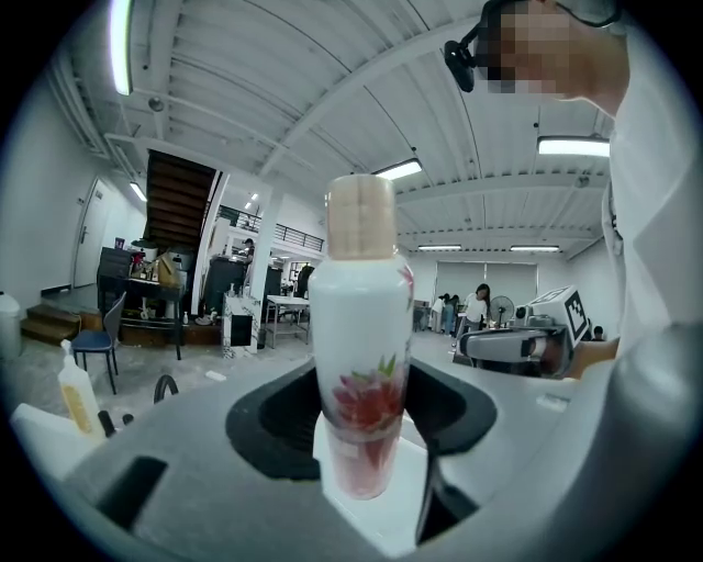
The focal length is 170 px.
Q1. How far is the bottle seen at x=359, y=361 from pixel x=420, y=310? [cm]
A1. Around 594.7 cm, point to point.

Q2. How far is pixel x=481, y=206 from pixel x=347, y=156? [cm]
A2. Around 248.3 cm, point to point.

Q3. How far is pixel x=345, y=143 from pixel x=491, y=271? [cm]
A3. Around 538.3 cm, point to point.

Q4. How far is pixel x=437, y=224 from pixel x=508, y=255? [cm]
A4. Around 278.0 cm, point to point.

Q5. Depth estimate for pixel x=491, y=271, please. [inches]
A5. Roughly 172.6 in from the viewpoint.

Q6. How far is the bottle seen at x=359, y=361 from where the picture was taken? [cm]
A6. Maybe 5.8 cm.

